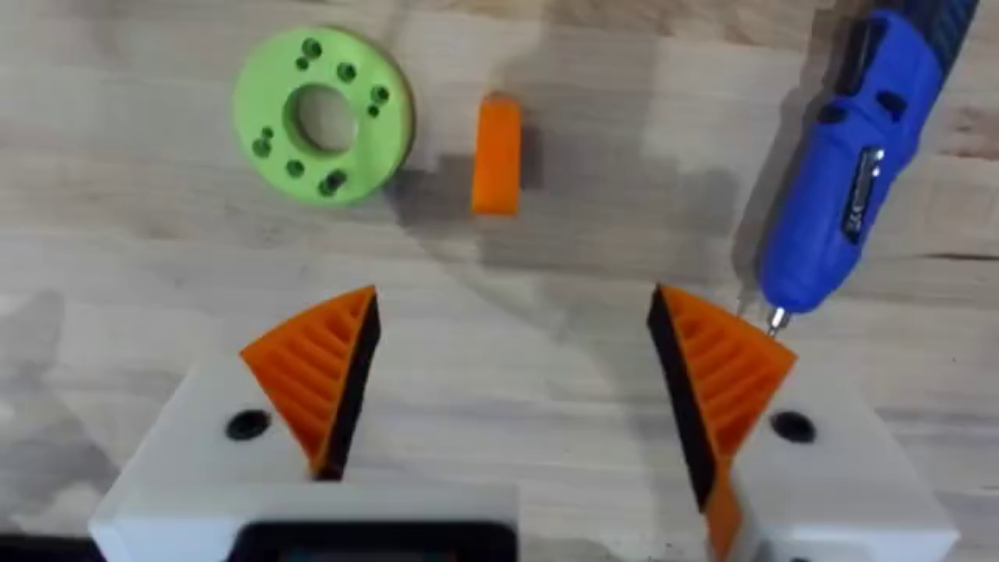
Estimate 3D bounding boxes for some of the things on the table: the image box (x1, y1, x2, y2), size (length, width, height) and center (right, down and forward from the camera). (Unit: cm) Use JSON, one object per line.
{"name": "orange plastic block", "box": [471, 94, 521, 215], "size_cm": [4.3, 2.0, 8.9], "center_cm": [0.0, -6.6, 27.5]}
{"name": "green plastic disc", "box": [234, 27, 414, 206], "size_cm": [8.9, 8.6, 2.2], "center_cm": [-9.0, -8.8, 30.2]}

